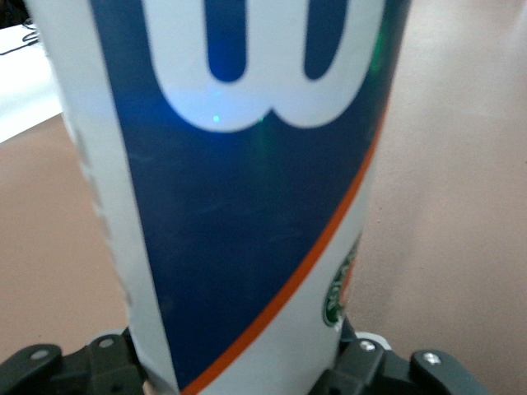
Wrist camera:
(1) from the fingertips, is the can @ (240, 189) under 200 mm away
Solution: Yes
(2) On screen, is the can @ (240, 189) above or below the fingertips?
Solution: Above
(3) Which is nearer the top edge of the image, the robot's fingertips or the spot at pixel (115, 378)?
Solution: The robot's fingertips
